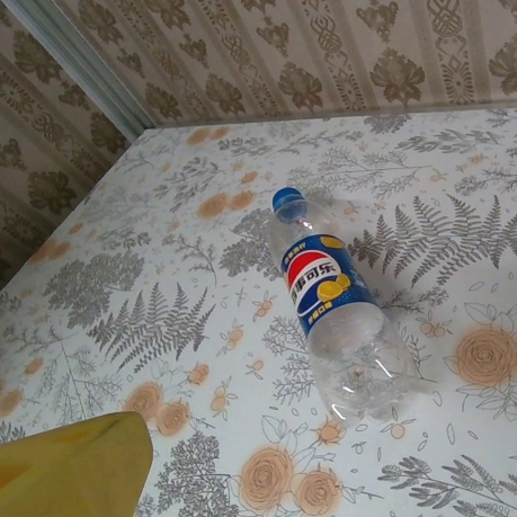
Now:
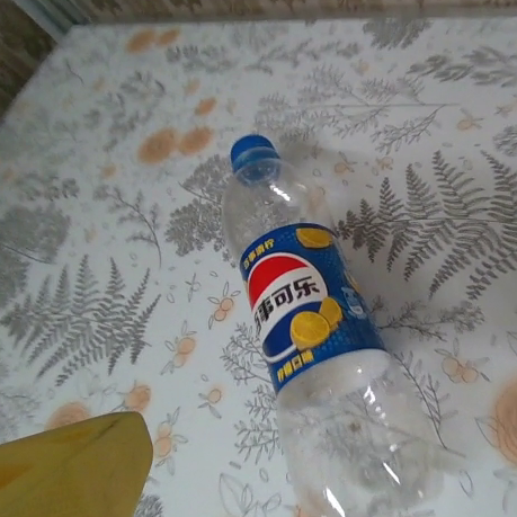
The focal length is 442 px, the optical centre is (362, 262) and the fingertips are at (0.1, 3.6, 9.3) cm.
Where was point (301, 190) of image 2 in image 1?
[322, 222]
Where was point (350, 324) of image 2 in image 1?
[356, 288]
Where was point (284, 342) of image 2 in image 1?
[313, 300]
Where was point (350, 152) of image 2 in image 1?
[356, 200]
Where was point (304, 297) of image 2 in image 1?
[326, 273]
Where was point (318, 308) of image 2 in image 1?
[335, 279]
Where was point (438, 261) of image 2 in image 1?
[417, 264]
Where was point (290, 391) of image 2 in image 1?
[317, 329]
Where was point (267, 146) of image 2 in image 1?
[298, 194]
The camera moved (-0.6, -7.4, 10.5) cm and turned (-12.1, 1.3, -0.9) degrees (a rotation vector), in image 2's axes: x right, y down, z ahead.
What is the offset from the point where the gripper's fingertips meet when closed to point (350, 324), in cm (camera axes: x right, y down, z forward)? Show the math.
Match in image 1: (356, 288)
Lens distortion: small
With the camera's turn undone = (356, 288) rotated by (12.1, -1.3, 0.9) degrees = (346, 194)
Parallax in y = 194 - 324 = -130 px
Pixels from centre = 194 - 262 = -68 px
Depth = (focal length × move down - pixels from centre × move ahead) / parallax = (442 × (-7.4) - (-68) × 10.5) / (-130) = (-3270.8 - (-714)) / (-130) = -2556.8 / (-130) = 19.7 cm
Right of the camera = (x - centre x) × depth / focal length = (350 - 362) × 19.7 / 442 = -0.5 cm
Down from the camera = (y - centre y) × depth / focal length = (324 - 262) × 19.7 / 442 = 2.8 cm
Offset = (right, down, depth) - fingertips = (-0.5, 2.8, 19.7) - (0.1, 3.6, 9.3) = (-0.6, -0.8, 10.4) cm
If I closed now, would that point be between the fingertips? no
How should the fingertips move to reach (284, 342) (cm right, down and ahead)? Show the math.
Match in image 1: (313, 300)
Lens distortion: small
With the camera's turn undone = (313, 300) rotated by (12.1, -1.3, 0.9) degrees = (303, 205)
Parallax in y = 205 - 342 = -137 px
Pixels from centre = 205 - 262 = -57 px
Depth = (focal length × move down - pixels from centre × move ahead) / parallax = (442 × (-7.4) - (-57) × 10.5) / (-137) = (-3270.8 - (-598.5)) / (-137) = -2672.3 / (-137) = 19.5 cm
Right of the camera = (x - centre x) × depth / focal length = (284 - 362) × 19.5 / 442 = -3.4 cm
Down from the camera = (y - centre y) × depth / focal length = (342 - 262) × 19.5 / 442 = 3.5 cm
Offset = (right, down, depth) - fingertips = (-3.4, 3.5, 19.5) - (0.1, 3.6, 9.3) = (-3.5, -0.1, 10.2) cm
If I closed now, would that point be between the fingertips? no
